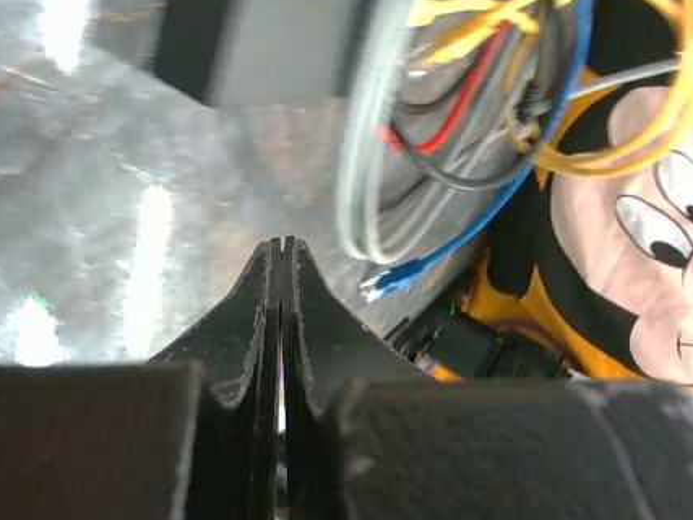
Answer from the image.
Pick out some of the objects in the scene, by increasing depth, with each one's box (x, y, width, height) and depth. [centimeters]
1. yellow cable: [503, 36, 33, 60]; 40.3 cm
2. gray cable: [360, 31, 171, 232]; 41.0 cm

